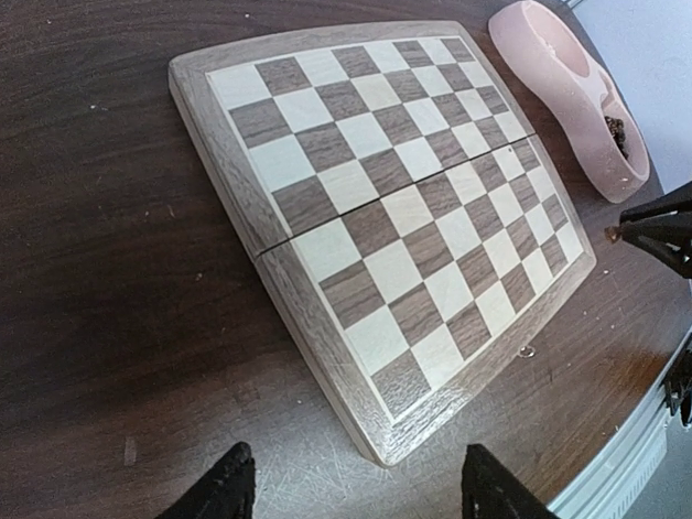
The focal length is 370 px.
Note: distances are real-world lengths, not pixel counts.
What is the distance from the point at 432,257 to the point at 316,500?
0.170m

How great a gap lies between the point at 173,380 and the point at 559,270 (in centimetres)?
30.2

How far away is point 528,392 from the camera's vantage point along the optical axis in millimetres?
272

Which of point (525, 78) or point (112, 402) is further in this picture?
point (525, 78)

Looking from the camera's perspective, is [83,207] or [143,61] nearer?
[83,207]

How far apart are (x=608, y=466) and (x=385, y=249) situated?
1.213ft

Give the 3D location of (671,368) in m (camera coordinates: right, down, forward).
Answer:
(0.494, 0.161, 0.395)

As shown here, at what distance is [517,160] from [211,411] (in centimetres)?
30.2

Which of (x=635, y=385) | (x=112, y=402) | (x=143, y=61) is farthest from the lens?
(x=635, y=385)

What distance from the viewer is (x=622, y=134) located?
40.8 cm

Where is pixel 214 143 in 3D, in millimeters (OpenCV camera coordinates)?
(-75, -66, 196)

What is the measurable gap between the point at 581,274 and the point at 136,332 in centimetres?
35.5

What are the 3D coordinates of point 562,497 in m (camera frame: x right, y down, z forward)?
(0.208, 0.229, 0.264)

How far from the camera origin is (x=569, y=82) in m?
0.351

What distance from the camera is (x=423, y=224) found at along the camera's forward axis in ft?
0.775

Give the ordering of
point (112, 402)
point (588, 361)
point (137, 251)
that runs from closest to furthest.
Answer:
point (112, 402)
point (137, 251)
point (588, 361)

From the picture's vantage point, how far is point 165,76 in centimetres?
21.9

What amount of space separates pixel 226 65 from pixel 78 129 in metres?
0.106

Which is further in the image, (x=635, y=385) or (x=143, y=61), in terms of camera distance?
(x=635, y=385)

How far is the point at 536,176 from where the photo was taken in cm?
29.8

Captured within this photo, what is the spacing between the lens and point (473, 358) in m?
0.228

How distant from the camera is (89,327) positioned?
17.0cm

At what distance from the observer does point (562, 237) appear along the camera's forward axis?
0.296m
